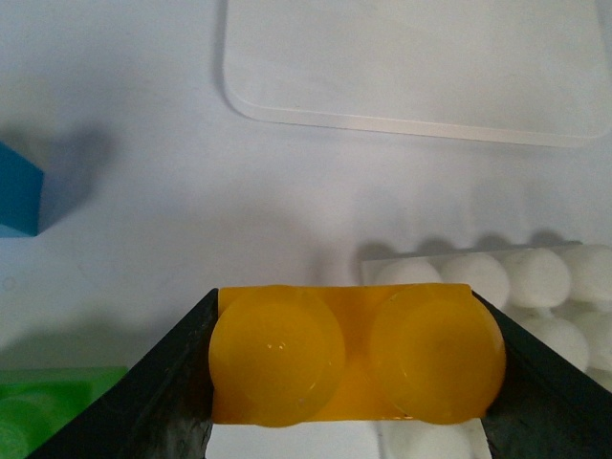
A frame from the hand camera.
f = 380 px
Does the yellow block at [356, 349] lie farther from the camera than the point at [306, 277]?
no

I'd like to know the distance between the point at [539, 403] and the point at [177, 296]. I need it in inches.
5.5

Where along the depth axis is the point at [177, 296], counting from the camera in inches?
6.6

How much further from the lens than the point at [539, 403] is the point at [399, 290] in inches?
0.9

Can you tell me which is farther away, the point at [190, 114] or the point at [144, 416]?
point at [190, 114]

how far away is the yellow block at [356, 349] from the point at [376, 406]
I need it in inches.
0.5

Tell me the distance from the viewpoint to the point at [376, 406]. I need it in inches.
3.4

